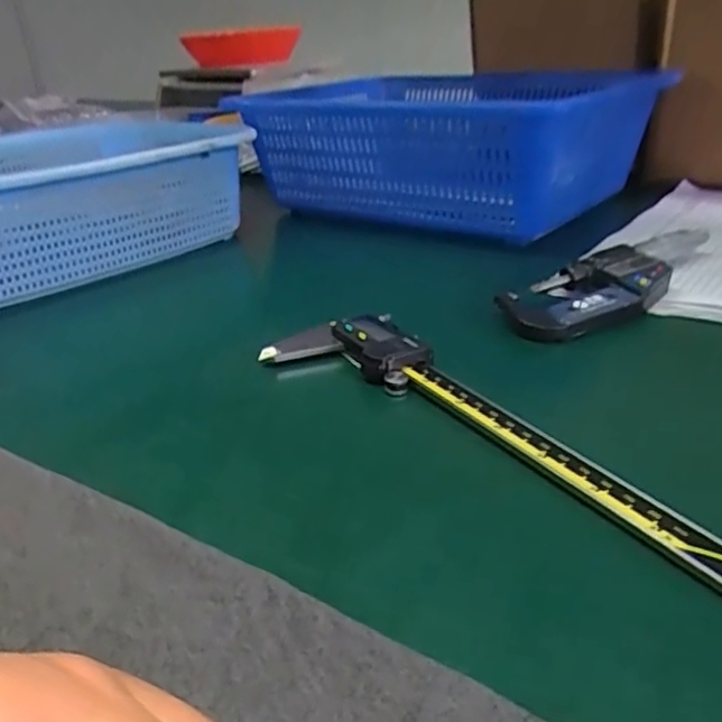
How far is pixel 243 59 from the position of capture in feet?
2.940

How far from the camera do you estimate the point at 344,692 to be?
17.0 cm

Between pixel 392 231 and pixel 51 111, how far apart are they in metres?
0.700

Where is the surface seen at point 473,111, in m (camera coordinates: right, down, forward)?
(0.076, -0.168, 0.449)

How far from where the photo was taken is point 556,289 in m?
0.409

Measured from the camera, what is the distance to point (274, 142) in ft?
1.868

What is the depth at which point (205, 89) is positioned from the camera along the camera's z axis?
92.8 cm

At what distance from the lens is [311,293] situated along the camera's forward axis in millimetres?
624

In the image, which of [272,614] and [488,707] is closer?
[488,707]

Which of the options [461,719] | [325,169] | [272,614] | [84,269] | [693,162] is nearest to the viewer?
[461,719]

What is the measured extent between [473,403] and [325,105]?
1.072 feet

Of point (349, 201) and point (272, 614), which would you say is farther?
point (349, 201)

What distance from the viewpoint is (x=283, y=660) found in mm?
180

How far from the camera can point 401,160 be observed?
1.705 feet

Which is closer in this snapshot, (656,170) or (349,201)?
(349,201)

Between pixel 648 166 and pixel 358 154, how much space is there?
31.7 centimetres

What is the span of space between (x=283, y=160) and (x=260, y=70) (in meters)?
0.374

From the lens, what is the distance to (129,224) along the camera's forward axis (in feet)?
1.631

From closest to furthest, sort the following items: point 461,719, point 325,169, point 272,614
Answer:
1. point 461,719
2. point 272,614
3. point 325,169

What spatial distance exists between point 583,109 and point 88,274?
0.360 metres

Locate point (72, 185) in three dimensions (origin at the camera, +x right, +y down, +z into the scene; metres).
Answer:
(-0.190, -0.116, 0.441)

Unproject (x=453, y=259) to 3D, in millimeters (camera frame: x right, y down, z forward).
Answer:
(75, -82, 540)

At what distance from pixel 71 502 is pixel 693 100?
57.6 cm
